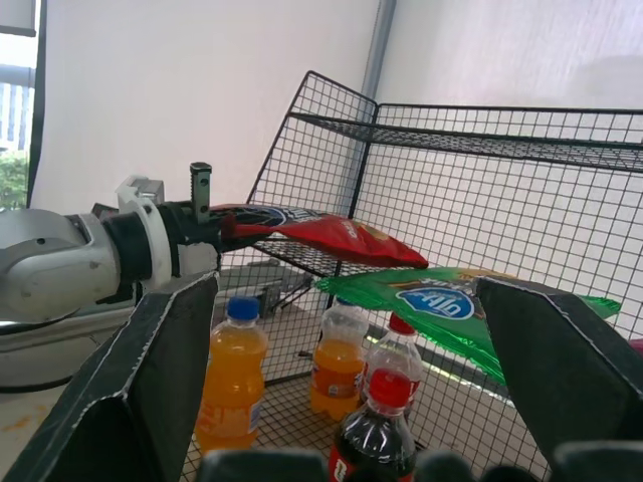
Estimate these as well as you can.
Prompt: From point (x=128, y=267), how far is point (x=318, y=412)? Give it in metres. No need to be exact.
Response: roughly 0.30 m

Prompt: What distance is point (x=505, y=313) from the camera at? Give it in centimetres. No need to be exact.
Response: roughly 9 cm

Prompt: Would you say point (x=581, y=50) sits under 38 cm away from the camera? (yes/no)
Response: no

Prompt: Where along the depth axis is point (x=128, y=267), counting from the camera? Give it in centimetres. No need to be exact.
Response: roughly 24 cm

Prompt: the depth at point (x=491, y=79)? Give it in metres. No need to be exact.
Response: roughly 0.73 m

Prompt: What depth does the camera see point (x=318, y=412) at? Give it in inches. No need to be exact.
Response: roughly 18 in

